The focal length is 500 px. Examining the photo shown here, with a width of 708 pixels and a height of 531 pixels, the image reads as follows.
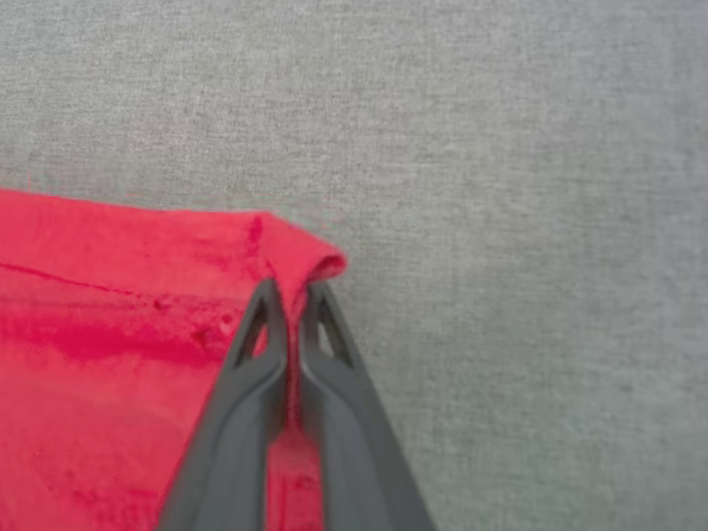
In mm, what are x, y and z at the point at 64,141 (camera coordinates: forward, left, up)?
(178, 110, 48)

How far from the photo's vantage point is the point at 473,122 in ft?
0.555

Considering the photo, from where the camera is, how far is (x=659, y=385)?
14.6 centimetres

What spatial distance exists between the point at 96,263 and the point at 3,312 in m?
0.040

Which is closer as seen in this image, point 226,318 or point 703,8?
point 226,318

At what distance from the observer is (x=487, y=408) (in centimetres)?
14.5

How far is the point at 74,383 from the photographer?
0.149 m

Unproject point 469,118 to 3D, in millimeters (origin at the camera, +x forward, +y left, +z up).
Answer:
(169, -37, 48)

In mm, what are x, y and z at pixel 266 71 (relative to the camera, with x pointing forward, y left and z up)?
(180, 32, 71)

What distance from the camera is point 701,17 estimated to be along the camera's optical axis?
0.177 m

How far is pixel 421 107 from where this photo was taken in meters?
0.172

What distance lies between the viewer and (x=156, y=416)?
14.3 centimetres

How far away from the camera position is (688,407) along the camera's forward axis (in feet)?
0.472

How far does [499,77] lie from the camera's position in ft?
0.570

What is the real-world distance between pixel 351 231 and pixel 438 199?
2.9 cm

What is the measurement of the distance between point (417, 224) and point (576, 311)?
0.051m

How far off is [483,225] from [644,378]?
2.36 inches

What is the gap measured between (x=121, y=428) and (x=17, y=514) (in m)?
0.042

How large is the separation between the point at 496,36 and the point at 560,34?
2.1 centimetres

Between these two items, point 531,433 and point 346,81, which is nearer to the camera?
point 531,433
